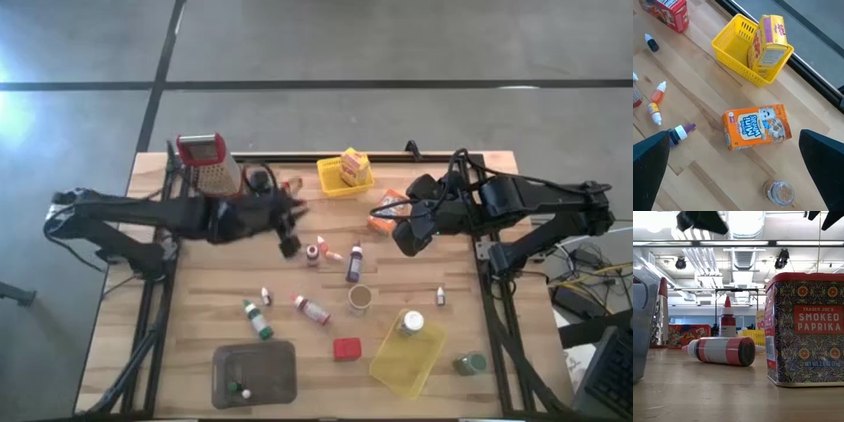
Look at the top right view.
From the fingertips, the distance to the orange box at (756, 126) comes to 0.275 m.
